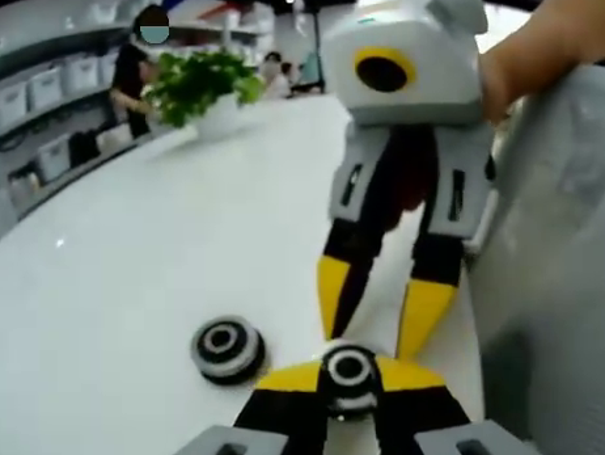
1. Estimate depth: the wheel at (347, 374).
0.118 m
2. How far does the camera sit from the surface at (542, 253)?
0.136 m
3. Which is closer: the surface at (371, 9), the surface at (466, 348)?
the surface at (371, 9)
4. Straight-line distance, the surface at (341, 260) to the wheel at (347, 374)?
0.060 m
